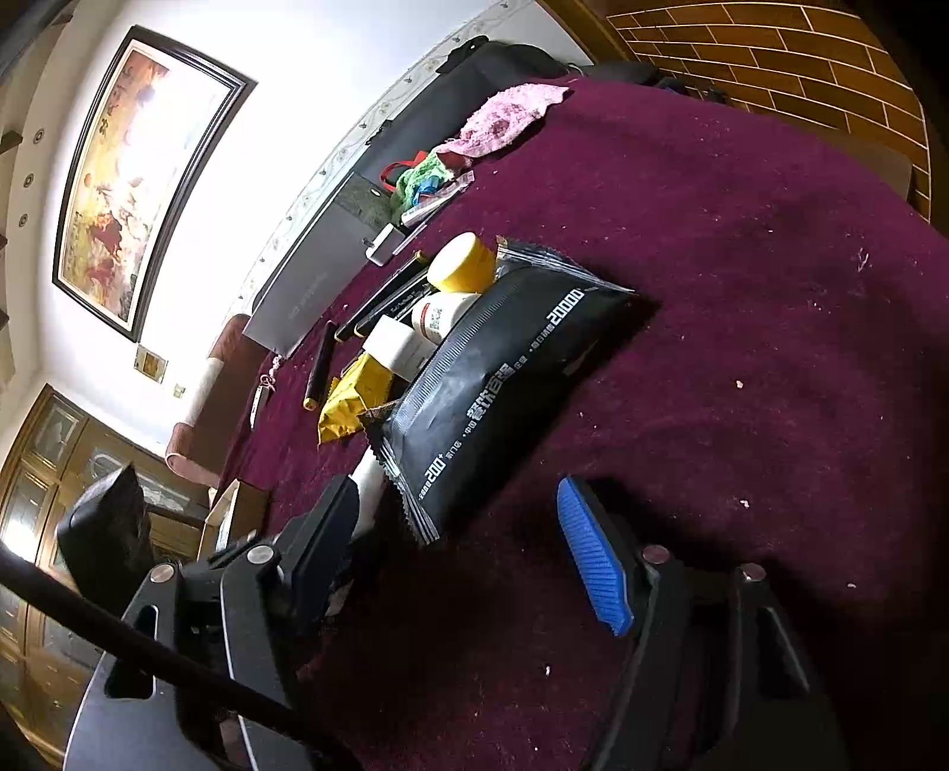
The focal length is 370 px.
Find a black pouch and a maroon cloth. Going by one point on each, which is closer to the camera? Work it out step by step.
Black pouch: at (473, 410), depth ≈ 13.7 cm
Maroon cloth: at (752, 426), depth ≈ 8.2 cm
Depths: 8.2 < 13.7
Answer: maroon cloth
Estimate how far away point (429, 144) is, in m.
1.194
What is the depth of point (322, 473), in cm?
27.7
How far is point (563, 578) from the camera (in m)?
0.106
